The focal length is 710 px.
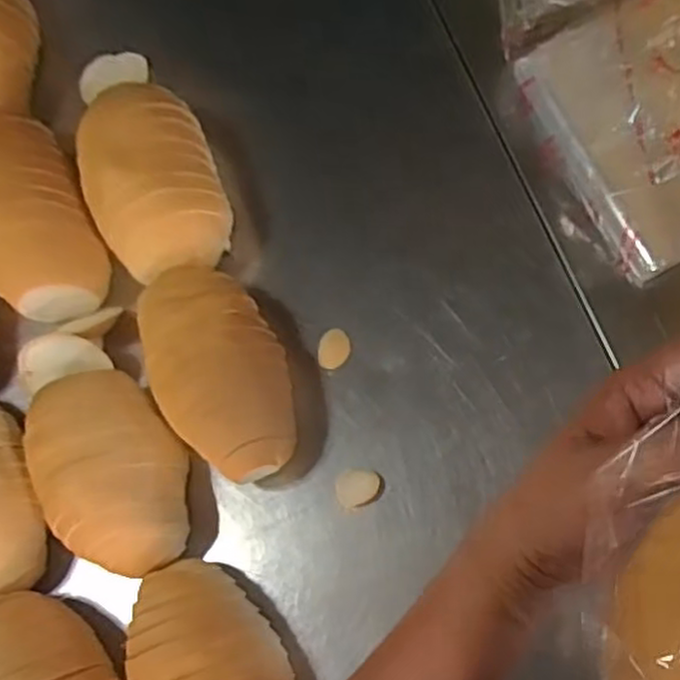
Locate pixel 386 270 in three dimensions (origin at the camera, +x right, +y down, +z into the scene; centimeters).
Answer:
(4.0, -4.2, 55.4)

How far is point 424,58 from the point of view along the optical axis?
0.585 m

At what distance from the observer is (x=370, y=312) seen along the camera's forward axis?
548 mm

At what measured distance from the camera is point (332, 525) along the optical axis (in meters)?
0.503

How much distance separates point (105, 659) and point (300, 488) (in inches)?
6.69

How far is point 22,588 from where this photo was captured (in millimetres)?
522

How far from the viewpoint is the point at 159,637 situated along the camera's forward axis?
45.5 cm

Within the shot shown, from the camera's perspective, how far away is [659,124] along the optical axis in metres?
0.474

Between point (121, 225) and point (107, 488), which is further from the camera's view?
point (121, 225)

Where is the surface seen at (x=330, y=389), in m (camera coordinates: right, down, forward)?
(-0.002, 0.041, 0.538)

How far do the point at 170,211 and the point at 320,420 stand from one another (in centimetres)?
16.2

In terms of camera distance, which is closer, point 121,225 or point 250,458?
point 250,458

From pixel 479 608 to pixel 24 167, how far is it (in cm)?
44.5

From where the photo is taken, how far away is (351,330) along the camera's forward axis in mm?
549

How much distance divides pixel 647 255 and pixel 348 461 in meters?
0.257

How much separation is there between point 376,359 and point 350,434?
0.188 feet

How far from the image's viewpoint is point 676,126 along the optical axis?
1.540 ft

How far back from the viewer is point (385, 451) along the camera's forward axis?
0.512 meters

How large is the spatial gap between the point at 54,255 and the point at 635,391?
440 millimetres

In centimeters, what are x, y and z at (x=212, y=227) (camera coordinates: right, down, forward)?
(-7.8, -6.5, 56.6)
